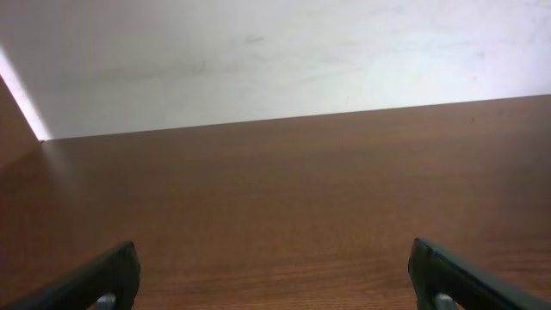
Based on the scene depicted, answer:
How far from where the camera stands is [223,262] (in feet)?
1.001

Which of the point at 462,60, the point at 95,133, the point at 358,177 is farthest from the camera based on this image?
the point at 95,133

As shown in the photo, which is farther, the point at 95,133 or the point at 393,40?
the point at 95,133

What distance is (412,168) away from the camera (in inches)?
16.58

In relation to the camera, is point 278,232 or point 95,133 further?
point 95,133

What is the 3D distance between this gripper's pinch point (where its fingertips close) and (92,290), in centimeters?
5.2

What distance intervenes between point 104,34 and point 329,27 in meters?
0.439

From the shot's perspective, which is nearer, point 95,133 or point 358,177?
point 358,177

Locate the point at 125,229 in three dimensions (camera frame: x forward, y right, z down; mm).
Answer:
(364, -198, 97)

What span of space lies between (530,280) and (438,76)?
44.8cm

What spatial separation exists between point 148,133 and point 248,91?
0.246m

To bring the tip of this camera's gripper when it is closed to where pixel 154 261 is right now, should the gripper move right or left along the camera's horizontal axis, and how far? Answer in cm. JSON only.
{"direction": "left", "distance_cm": 13.7}

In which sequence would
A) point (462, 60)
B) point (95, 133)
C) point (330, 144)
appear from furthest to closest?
point (95, 133)
point (462, 60)
point (330, 144)

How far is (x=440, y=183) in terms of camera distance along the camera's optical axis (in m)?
0.383

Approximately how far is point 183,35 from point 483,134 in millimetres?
583

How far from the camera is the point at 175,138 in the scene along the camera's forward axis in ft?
1.948

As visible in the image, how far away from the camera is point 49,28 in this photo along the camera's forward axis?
1.757ft

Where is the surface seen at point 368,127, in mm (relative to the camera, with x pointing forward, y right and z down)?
(548, 181, -55)

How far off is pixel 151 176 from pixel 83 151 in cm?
22.9

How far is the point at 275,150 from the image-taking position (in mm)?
509

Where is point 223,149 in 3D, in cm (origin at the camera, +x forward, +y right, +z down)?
(53.1, -10.1, -1.2)

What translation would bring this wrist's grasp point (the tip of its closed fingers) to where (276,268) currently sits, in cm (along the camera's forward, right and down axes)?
(19.7, 0.1, 8.4)

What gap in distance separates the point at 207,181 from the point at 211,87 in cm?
24.3

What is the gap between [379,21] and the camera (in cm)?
53.3

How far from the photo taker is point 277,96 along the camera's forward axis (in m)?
0.609

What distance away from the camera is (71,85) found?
1.939ft

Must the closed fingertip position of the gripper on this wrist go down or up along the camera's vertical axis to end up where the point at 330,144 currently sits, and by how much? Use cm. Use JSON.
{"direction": "up", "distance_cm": 5.5}
